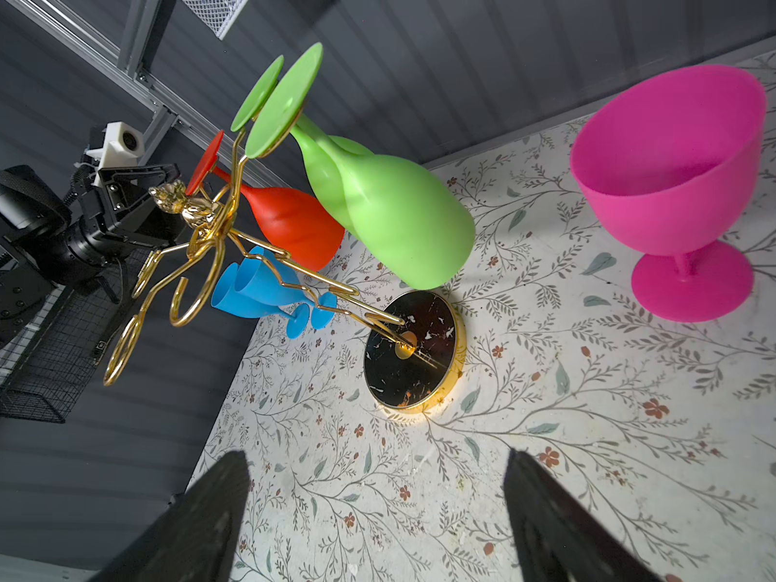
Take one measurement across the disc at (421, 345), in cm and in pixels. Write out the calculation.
Real size ≈ 14.7 cm
Opposite edges: (383, 405), (448, 303)
Apparent size = √((448 - 383)² + (405 - 303)²) = 121 px
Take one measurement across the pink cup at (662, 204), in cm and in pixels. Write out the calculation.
Real size ≈ 18.1 cm
Opposite edges: (655, 314), (672, 71)
Apparent size = √((672 - 655)² + (314 - 71)²) = 244 px
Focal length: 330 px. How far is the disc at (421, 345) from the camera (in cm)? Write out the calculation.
Distance = focal length · real size / apparent size = 330 · 14.7 / 121 = 40.1 cm
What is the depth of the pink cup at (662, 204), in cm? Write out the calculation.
Distance = focal length · real size / apparent size = 330 · 18.1 / 244 = 24.5 cm
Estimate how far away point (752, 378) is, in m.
0.23
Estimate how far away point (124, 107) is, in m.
0.69
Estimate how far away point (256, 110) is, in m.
0.27
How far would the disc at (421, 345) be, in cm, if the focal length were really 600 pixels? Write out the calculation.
Distance = focal length · real size / apparent size = 600 · 14.7 / 121 = 72.9 cm
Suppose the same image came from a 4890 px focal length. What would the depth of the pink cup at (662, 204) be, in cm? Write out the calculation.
Distance = focal length · real size / apparent size = 4890 · 18.1 / 244 = 362.7 cm
